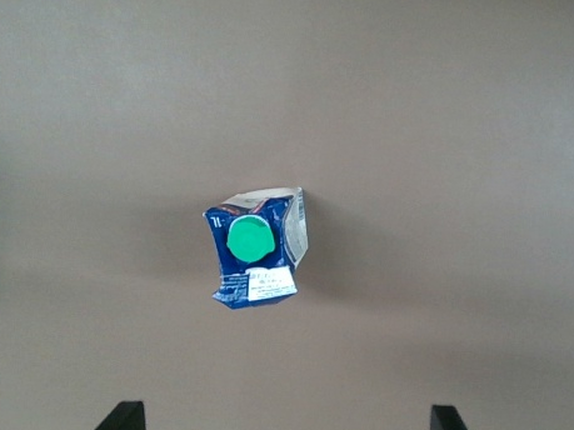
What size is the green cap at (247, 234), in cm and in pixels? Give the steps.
Actual size ≈ 3.2 cm
Opposite edges: (240, 218), (259, 259)
Apparent size = √((259 − 240)² + (259 − 218)²) = 45 px
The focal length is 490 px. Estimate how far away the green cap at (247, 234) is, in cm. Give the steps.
Depth = focal length × actual size ÷ apparent size = 490 × 3.2 ÷ 45 = 34.8 cm
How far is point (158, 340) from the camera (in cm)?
57.0
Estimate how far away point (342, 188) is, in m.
0.537
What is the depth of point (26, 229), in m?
0.549
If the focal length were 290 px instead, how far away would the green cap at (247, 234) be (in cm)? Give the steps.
Depth = focal length × actual size ÷ apparent size = 290 × 3.2 ÷ 45 = 20.6 cm
